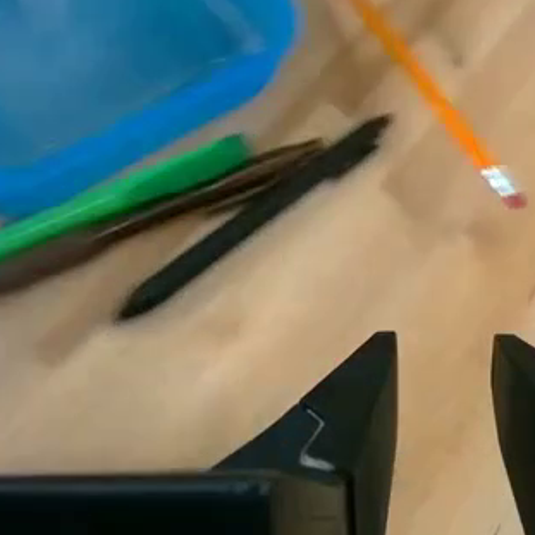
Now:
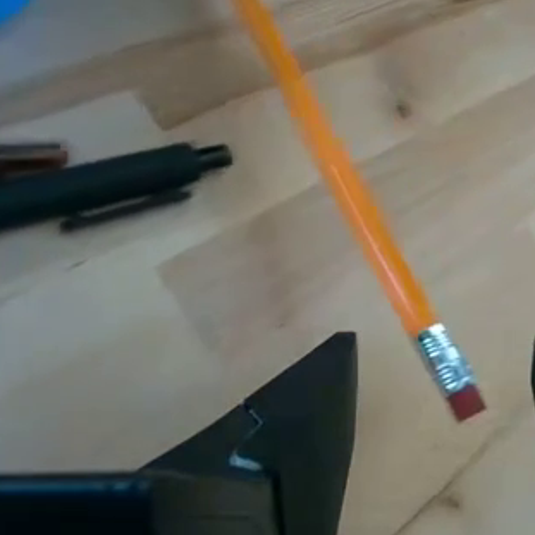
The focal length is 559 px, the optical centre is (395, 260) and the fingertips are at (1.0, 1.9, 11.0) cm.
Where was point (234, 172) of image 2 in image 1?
[392, 127]
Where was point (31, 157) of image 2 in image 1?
[310, 149]
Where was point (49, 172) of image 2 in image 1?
[319, 153]
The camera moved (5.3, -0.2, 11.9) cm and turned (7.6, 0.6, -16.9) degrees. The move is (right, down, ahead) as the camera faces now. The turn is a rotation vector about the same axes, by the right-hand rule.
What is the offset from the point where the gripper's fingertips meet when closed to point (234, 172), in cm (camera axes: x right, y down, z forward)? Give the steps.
Match in image 1: (392, 127)
Lens distortion: small
Without the rotation = (392, 127) rotated by (-7.6, -0.6, 16.9) degrees = (414, 206)
Shift in x = 414 - 234 = 180 px
Pixels from centre = 414 - 395 = 19 px
Depth = (focal length · move right - pixels from centre · move ahead) / shift = (559 · 5.3 - 19 · 11.9) / 180 = (2962.7 - 226.1) / 180 = 2736.6 / 180 = 15.2 cm
Right of the camera = (x - centre x) · depth / focal length = (234 - 395) · 15.2 / 559 = -4.4 cm
Down from the camera = (y - centre y) · depth / focal length = (172 - 260) · 15.2 / 559 = -2.4 cm
From the fingertips = (right, down, depth) - fingertips = (-4.4, -2.4, 15.2) - (1.0, 1.9, 11.0) = (-5.4, -4.3, 4.2) cm
Between the fingers? no
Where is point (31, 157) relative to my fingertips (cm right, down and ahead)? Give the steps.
Match in image 1: (310, 149)
Lens distortion: small
Without the rotation = (310, 149) rotated by (-7.6, -0.6, 16.9) degrees = (330, 203)
Shift in x = 330 - 31 = 299 px
Pixels from centre = 330 - 395 = -65 px
Depth = (focal length · move right - pixels from centre · move ahead) / shift = (559 · 5.3 - (-65) · 11.9) / 299 = (2962.7 - (-773.5)) / 299 = 3736.2 / 299 = 12.5 cm
Right of the camera = (x - centre x) · depth / focal length = (31 - 395) · 12.5 / 559 = -8.1 cm
Down from the camera = (y - centre y) · depth / focal length = (157 - 260) · 12.5 / 559 = -2.3 cm
From the fingertips = (right, down, depth) - fingertips = (-8.1, -2.3, 12.5) - (1.0, 1.9, 11.0) = (-9.1, -4.2, 1.5) cm
Between the fingers? no
